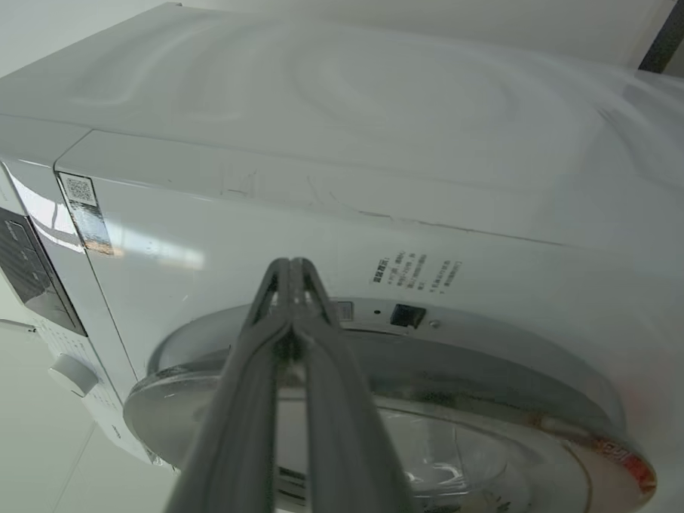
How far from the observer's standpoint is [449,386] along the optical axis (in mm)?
227

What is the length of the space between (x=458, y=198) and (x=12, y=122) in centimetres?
28.9

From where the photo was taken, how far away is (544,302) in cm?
24.0

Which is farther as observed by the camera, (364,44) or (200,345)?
(364,44)

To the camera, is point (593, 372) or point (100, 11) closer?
point (593, 372)

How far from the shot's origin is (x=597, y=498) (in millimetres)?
308

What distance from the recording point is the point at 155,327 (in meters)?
0.29

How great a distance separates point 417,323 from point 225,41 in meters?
0.36

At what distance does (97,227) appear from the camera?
0.714ft

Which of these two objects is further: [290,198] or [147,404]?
[147,404]

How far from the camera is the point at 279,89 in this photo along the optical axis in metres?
0.31

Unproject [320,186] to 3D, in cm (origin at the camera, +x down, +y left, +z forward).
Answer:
(-4.0, 1.3, 21.1)

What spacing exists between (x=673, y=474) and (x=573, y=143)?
1.144 ft

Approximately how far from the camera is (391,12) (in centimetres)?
64.5

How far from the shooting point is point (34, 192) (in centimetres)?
20.4

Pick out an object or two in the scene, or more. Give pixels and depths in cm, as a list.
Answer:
- washing machine [335,133]: 26.4 cm

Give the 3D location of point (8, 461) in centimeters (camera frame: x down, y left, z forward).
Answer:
(68.5, 109.6, 106.1)

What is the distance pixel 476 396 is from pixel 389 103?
233mm
